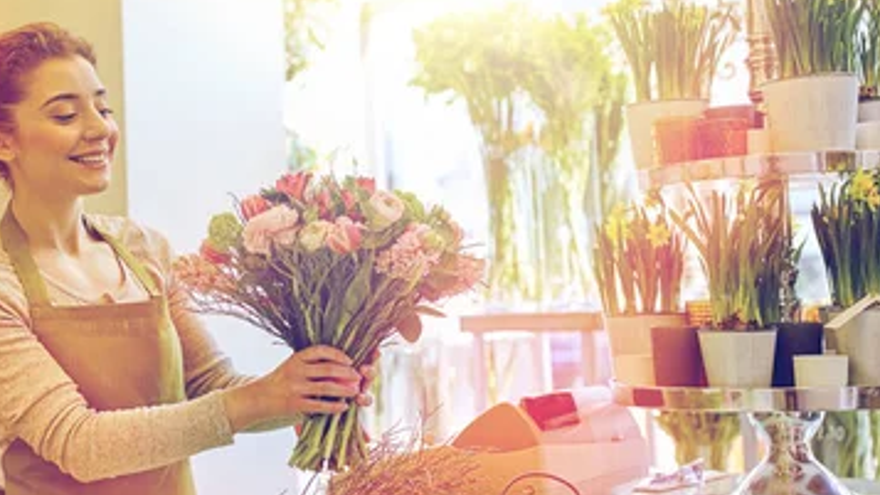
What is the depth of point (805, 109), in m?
1.74
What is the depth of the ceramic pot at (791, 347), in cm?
171.7
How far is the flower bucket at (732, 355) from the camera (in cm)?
169.7
